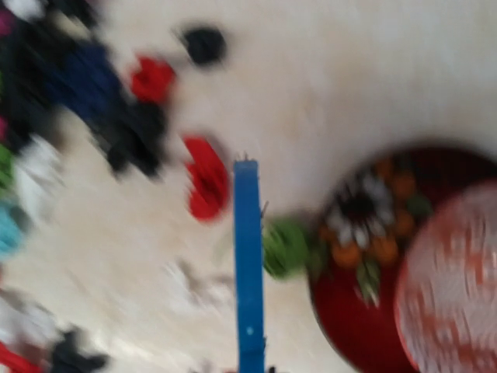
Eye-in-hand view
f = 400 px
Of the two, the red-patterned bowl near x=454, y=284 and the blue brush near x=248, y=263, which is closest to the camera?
The closer one is the blue brush.
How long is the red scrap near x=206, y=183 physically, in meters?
0.055 m.
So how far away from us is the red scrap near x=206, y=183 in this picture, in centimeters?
Approximately 25.8 cm.
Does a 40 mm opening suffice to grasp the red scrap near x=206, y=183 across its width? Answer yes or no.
Yes.
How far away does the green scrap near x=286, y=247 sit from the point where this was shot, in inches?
Somewhere near 9.3 in.
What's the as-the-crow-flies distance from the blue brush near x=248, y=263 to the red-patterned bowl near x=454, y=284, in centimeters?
Looks like 13.2 cm.
